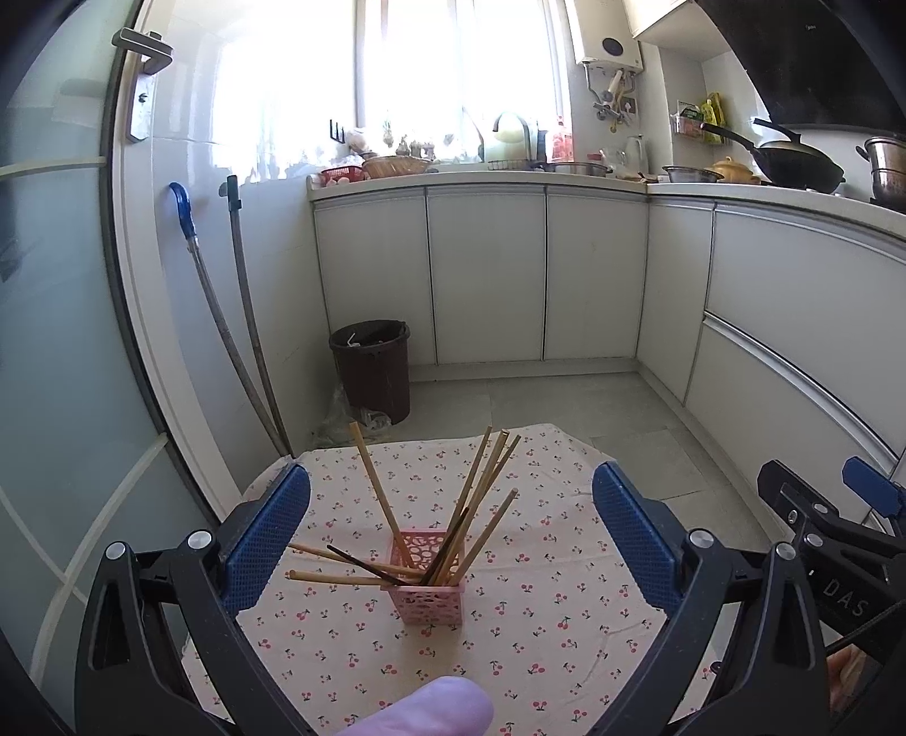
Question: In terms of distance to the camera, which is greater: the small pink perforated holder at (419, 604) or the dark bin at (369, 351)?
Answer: the dark bin

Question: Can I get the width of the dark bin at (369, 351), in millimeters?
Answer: 220 millimeters

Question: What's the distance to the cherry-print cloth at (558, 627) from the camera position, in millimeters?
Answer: 298 millimeters

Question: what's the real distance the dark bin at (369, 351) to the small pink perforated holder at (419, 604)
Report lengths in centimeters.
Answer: 78.8 centimeters

